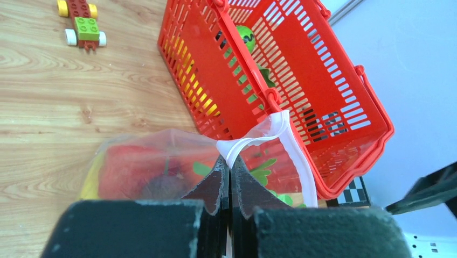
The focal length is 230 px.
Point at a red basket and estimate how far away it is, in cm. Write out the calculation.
Position in the image: (343, 126)
Edge pixels: (197, 127), (344, 51)
Apparent span = √((344 − 197)² + (127 − 51)²) = 165 px
Real span ≈ 35.0 cm
Depth = focal length × real span / apparent span = 230 × 35.0 / 165 = 48.8 cm
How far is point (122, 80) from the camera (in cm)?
44.6
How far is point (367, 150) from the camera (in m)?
0.398
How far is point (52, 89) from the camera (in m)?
0.375
